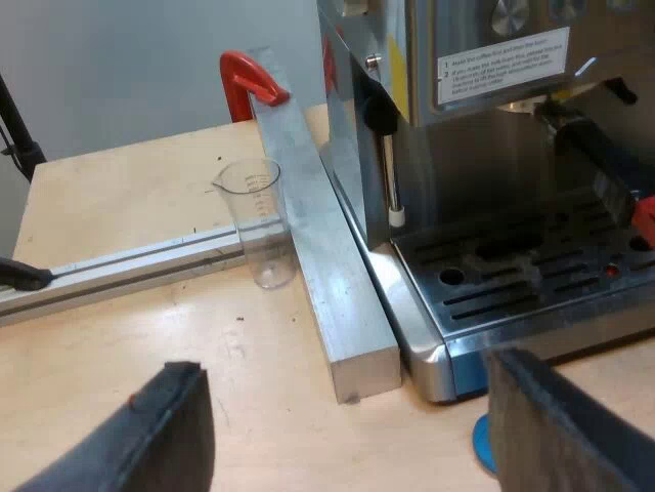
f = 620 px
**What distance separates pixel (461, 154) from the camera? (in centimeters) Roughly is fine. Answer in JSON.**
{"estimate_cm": 48}

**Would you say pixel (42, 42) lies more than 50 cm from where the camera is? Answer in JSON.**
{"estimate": true}

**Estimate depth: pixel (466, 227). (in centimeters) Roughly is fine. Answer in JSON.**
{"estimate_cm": 52}

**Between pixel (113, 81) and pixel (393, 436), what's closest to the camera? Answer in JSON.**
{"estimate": "pixel (393, 436)"}

